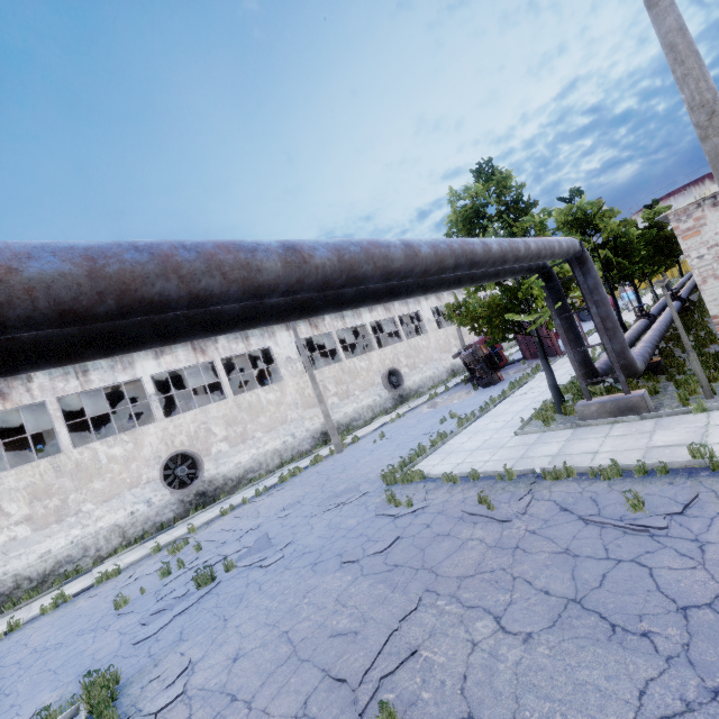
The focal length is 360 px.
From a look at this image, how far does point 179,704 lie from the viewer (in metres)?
5.63

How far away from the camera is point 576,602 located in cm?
472

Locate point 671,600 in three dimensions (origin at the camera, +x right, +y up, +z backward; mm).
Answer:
(3692, -2854, -4258)

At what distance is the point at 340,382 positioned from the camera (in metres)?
28.3

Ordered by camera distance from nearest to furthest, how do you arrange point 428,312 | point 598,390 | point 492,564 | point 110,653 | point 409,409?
point 492,564 < point 110,653 < point 598,390 < point 409,409 < point 428,312

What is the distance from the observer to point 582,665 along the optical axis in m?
3.90

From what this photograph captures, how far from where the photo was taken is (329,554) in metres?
8.77

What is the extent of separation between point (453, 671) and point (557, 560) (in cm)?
240

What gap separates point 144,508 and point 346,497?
12115 millimetres

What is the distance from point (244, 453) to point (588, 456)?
18.7 metres

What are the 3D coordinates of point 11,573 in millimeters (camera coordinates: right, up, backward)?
(-14266, -8781, -14750)

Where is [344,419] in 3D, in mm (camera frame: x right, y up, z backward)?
(-1162, -4605, -27547)

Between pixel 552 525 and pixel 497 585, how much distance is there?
1772mm

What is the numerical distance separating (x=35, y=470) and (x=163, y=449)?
5.13 metres

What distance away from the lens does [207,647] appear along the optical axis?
6859 millimetres

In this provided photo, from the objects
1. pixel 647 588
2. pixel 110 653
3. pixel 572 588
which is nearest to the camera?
pixel 647 588

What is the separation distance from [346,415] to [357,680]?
75.6 feet

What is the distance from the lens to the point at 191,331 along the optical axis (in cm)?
380

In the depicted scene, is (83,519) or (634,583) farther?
(83,519)

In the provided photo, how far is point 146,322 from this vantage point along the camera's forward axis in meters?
3.45

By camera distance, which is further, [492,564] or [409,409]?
[409,409]

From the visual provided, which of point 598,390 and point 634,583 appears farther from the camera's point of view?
point 598,390

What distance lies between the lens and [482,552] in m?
6.56
